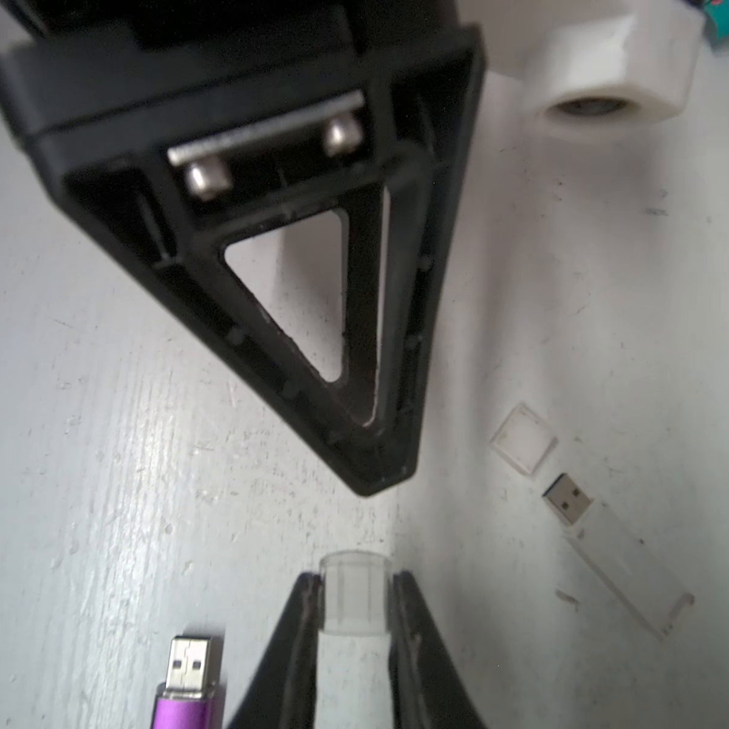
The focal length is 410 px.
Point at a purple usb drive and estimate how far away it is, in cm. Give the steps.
Pixel: (185, 700)
Edges: (164, 682), (216, 684)
Size in pixels = sqrt((216 - 164)^2 + (684 - 682)^2) = 52 px
True size ≈ 1.6 cm
Depth = focal length * true size / size in pixels = 410 * 1.6 / 52 = 12.6 cm
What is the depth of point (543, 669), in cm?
13.5
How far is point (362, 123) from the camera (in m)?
0.058
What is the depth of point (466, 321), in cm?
16.7
